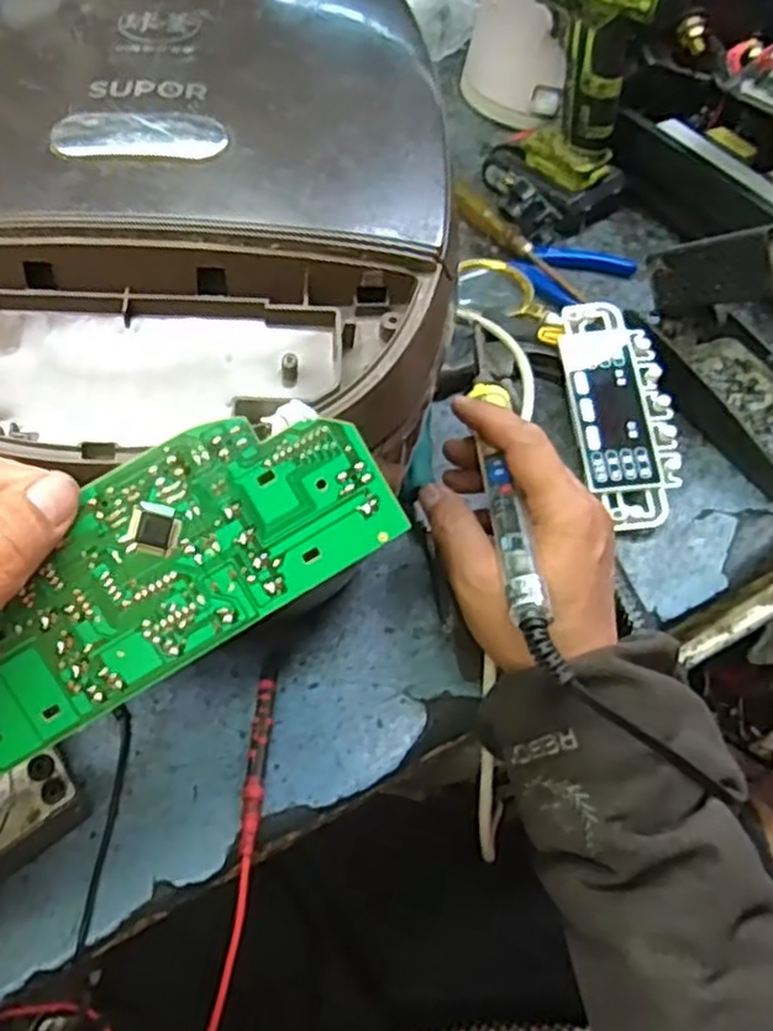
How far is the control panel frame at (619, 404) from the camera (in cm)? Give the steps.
Edge pixels: (594, 302), (649, 531)
Physical size ≈ 15.1 cm
Size in the image = √((649 − 594)² + (531 − 302)²) = 236 px
Focal length ≈ 810 px
Distance = focal length × physical size / size in the image = 810 × 15.1 / 236 = 51.8 cm
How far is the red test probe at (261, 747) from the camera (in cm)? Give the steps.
Edge pixels: (269, 658), (246, 858)
Physical size ≈ 10.0 cm
Size in the image = √((269 − 246)² + (858 − 658)²) = 201 px
Distance = focal length × physical size / size in the image = 810 × 10.0 / 201 = 40.3 cm
